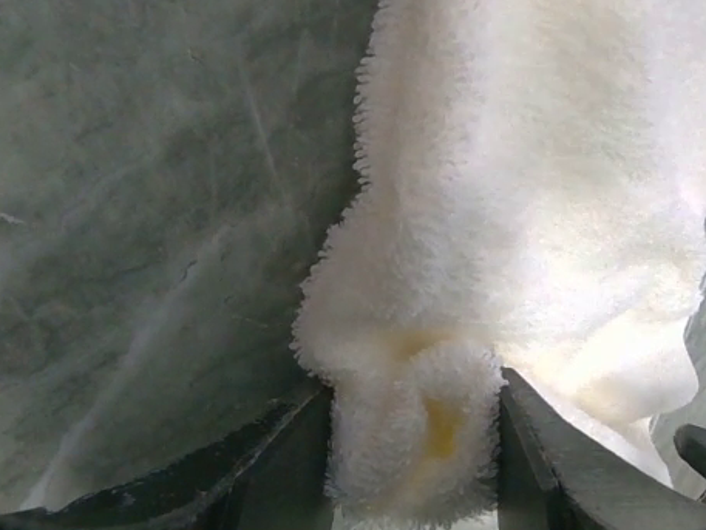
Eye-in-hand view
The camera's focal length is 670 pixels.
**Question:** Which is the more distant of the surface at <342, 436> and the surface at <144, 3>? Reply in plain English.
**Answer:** The surface at <342, 436> is further away.

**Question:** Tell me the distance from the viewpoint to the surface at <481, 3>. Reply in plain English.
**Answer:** It's about 11.6 centimeters away.

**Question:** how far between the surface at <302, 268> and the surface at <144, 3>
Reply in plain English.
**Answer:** Straight line: 5.4 centimeters.

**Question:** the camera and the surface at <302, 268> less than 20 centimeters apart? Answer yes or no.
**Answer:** yes

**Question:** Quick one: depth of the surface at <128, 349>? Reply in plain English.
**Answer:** Maybe 11.9 centimeters.

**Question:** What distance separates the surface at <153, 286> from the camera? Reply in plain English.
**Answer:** About 11.7 centimeters.

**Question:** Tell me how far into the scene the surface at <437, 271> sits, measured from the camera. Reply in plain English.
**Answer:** Maybe 13.0 centimeters.

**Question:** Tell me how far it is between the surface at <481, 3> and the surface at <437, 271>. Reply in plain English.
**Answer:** ~4.9 centimeters

